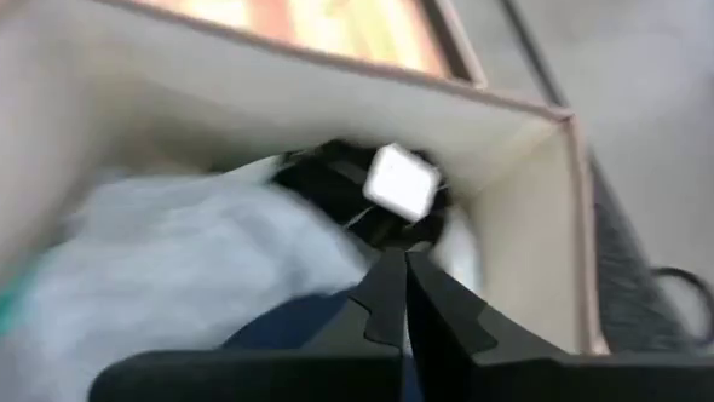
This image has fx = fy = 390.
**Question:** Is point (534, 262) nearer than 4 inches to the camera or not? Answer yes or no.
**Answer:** no

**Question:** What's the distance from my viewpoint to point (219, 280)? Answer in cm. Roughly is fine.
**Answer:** about 21 centimetres

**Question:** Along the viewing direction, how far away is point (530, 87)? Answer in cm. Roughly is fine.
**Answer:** about 155 centimetres

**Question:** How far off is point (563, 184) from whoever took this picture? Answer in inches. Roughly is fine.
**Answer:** about 9 inches

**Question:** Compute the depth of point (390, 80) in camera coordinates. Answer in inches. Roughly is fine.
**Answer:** about 8 inches

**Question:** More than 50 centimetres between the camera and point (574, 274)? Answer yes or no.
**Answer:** no

